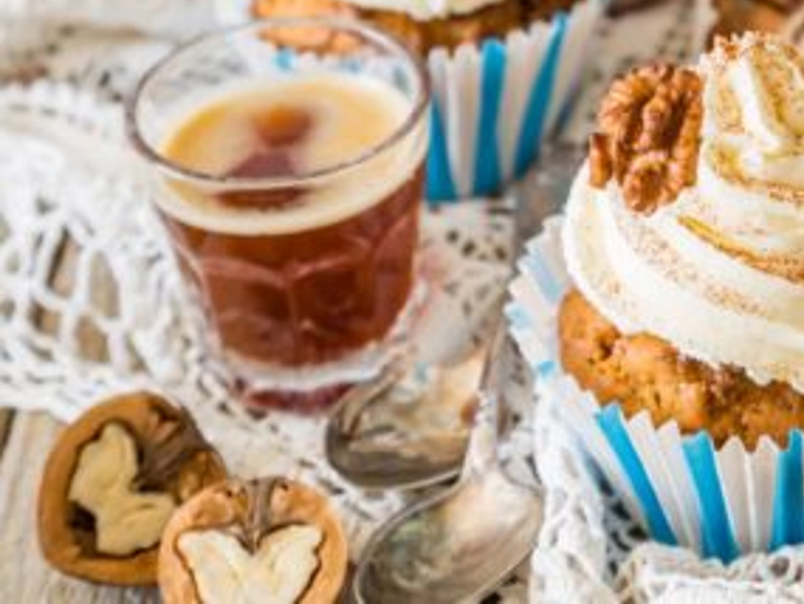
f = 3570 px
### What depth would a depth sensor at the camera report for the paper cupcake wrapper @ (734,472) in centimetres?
I'd estimate 58 cm.

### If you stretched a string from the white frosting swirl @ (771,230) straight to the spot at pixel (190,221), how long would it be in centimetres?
Looks like 11 cm.

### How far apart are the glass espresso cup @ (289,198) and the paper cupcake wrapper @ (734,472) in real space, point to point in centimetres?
Close to 10 cm.

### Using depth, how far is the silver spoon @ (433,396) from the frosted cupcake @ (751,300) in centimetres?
8 cm

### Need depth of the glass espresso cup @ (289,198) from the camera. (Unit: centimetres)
62 cm from the camera.

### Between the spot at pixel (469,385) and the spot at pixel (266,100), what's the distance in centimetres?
Around 7 cm.

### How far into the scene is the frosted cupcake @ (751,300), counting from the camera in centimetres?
58 cm.

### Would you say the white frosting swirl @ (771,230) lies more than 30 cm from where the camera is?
Yes

